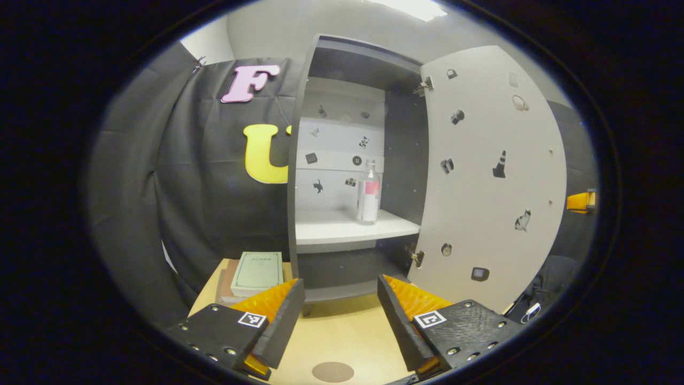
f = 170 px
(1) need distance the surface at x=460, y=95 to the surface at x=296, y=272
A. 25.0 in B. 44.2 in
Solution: A
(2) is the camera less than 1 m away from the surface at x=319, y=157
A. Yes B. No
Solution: A
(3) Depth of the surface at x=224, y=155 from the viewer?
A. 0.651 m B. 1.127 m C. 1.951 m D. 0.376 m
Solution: A
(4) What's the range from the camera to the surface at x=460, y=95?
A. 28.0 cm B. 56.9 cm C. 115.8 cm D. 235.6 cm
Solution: A
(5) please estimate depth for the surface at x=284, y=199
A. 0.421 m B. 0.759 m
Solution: B
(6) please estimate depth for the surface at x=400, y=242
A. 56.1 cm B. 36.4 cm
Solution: A
